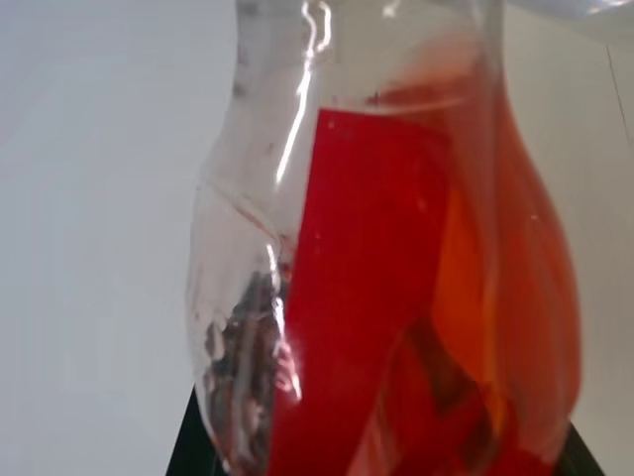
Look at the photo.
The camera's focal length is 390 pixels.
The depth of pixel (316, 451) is 2 inches.
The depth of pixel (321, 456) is 2 inches.
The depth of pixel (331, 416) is 2 inches.
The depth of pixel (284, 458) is 2 inches.
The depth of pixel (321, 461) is 2 inches.
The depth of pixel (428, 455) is 2 inches.
